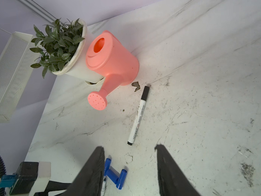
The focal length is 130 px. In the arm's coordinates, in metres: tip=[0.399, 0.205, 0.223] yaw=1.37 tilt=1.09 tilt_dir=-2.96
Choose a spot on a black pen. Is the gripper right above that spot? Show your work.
Black pen: pixel (137, 115)
Spot straight below the gripper: (188, 152)
Gap right in the image: about -0.096 m
Gap up in the image: about 0.074 m
Image right, in the arm's axes = (cos(yaw), sin(yaw)) = (cos(1.37), sin(1.37)) = (0.199, 0.980)
Image up, in the arm's axes = (-sin(yaw), cos(yaw)) = (-0.980, 0.199)
Move = gap right * image right + gap up * image up = -0.096 * (0.199, 0.980) + 0.074 * (-0.980, 0.199) = (-0.092, -0.079) m
New position = tip + move = (0.399, 0.205) + (-0.092, -0.079) = (0.307, 0.126) m
Distance to move = sqrt((-0.092)^2 + (-0.079)^2) = 0.121 m
Lined up (within 0.02 m)? 0.121 >= 0.02, so no
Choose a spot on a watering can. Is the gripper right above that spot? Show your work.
Watering can: pixel (112, 59)
Spot straight below the gripper: (188, 152)
Gap right in the image: about -0.102 m
Gap up in the image: about 0.175 m
Image right, in the arm's axes = (cos(yaw), sin(yaw)) = (cos(1.37), sin(1.37)) = (0.199, 0.980)
Image up, in the arm's axes = (-sin(yaw), cos(yaw)) = (-0.980, 0.199)
Move = gap right * image right + gap up * image up = -0.102 * (0.199, 0.980) + 0.175 * (-0.980, 0.199) = (-0.192, -0.065) m
New position = tip + move = (0.399, 0.205) + (-0.192, -0.065) = (0.207, 0.140) m
Distance to move = sqrt((-0.192)^2 + (-0.065)^2) = 0.203 m
Lined up (within 0.02 m)? 0.203 >= 0.02, so no
